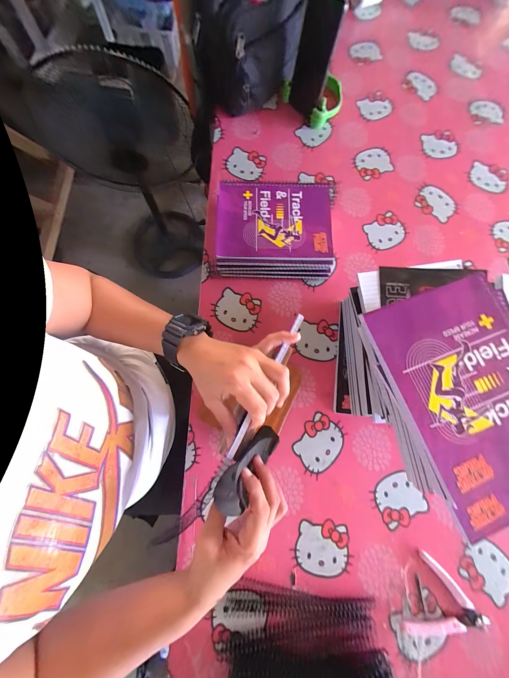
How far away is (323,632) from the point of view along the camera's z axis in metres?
0.332

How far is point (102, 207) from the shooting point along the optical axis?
4.497 feet

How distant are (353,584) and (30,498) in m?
0.428

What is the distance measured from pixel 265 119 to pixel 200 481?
727 mm

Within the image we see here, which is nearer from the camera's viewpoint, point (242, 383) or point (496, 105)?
point (242, 383)

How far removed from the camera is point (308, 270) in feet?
1.396

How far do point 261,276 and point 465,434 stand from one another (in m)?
0.352

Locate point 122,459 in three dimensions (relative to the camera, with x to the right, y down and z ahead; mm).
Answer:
(-139, 127, 251)

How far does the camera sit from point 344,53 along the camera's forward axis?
1.808 ft

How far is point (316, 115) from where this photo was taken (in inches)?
19.86

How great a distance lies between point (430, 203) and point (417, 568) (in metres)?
0.645

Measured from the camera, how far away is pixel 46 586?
6.97 inches

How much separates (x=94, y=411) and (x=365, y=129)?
723 millimetres

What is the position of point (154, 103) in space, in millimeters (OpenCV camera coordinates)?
(-275, -649, 658)

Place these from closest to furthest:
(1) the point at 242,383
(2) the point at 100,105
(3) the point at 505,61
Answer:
(1) the point at 242,383
(3) the point at 505,61
(2) the point at 100,105

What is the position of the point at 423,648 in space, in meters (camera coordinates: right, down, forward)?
(0.238, 0.435, 0.335)

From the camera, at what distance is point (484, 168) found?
507 millimetres

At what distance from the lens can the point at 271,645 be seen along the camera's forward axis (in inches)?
12.80

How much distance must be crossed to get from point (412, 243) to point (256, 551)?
0.551 metres

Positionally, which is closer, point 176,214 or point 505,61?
point 505,61

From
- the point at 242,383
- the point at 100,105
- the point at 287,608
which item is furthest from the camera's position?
the point at 100,105

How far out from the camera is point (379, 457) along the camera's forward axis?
38.8 centimetres
